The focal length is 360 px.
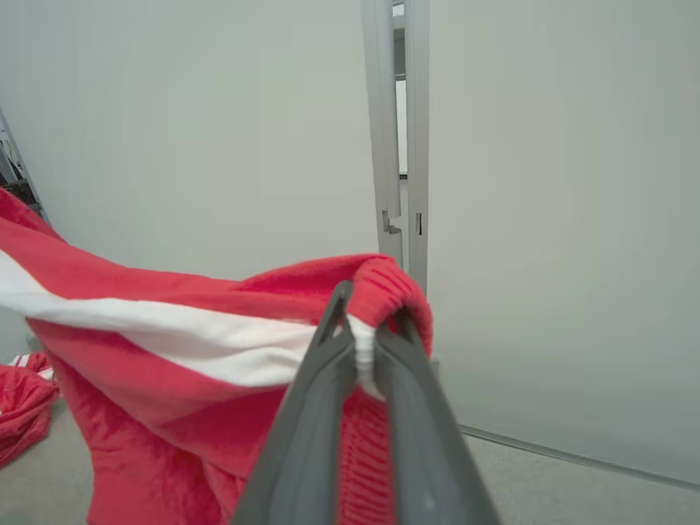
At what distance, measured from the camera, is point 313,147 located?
55.3 cm

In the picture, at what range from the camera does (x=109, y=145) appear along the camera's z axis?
71.6 centimetres

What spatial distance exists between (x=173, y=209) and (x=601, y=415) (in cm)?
83.3

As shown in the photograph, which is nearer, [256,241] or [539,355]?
[539,355]

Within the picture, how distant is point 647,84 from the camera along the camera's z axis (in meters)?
0.372

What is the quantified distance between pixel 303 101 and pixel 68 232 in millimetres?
740

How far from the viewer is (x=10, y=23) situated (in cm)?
68.5

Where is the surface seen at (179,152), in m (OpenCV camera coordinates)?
(-0.311, -0.201, 0.655)

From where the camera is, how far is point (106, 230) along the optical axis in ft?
2.721

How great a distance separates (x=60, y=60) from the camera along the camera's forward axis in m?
0.672

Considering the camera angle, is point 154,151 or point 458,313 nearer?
point 458,313

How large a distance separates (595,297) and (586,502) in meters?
0.276

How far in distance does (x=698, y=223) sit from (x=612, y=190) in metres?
0.100

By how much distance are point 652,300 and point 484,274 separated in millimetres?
208

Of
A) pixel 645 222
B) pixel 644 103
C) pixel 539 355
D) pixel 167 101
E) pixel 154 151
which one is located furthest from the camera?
pixel 154 151

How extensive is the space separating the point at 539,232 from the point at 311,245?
1.153 feet

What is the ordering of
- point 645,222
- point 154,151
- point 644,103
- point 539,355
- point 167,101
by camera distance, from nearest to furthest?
point 644,103
point 645,222
point 539,355
point 167,101
point 154,151

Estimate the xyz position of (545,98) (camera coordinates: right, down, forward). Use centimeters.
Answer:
(22.7, -19.1, 41.3)

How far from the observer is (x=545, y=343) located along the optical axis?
53.5cm

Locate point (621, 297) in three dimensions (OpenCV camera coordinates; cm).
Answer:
(35.8, 4.7, 46.8)

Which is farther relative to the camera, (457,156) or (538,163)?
(457,156)

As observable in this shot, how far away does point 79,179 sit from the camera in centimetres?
79.1

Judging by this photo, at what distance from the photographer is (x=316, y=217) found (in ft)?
1.977
